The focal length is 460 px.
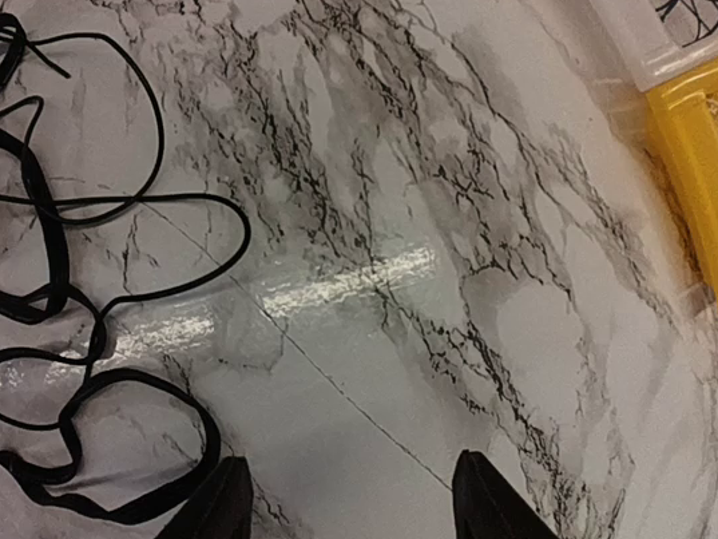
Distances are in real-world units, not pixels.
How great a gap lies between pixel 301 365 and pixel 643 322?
6.51 inches

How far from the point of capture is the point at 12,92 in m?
0.134

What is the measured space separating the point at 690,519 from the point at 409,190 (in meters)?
0.256

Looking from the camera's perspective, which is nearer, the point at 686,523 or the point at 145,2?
the point at 145,2

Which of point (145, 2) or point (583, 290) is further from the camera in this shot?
point (583, 290)

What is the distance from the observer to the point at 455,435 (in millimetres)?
165

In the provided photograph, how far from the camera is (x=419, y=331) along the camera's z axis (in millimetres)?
166

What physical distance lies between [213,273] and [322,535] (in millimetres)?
102

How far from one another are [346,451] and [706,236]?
0.641 ft

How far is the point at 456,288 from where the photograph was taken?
172 millimetres

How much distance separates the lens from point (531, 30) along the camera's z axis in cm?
19.9

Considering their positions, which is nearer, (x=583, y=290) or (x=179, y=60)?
(x=179, y=60)

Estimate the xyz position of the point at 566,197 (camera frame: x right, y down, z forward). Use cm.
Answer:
(9.3, -3.1, 19.1)

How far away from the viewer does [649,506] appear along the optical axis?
19.0 cm

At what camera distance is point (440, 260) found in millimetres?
171

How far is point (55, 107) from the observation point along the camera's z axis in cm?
13.9

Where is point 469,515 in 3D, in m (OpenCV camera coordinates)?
(0.023, 0.051, 0.084)

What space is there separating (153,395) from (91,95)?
11.1cm

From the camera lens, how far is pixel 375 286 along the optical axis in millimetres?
163

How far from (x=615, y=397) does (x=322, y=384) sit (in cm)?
13.8

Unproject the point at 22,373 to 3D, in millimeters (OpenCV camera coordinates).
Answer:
(-115, 38, 127)
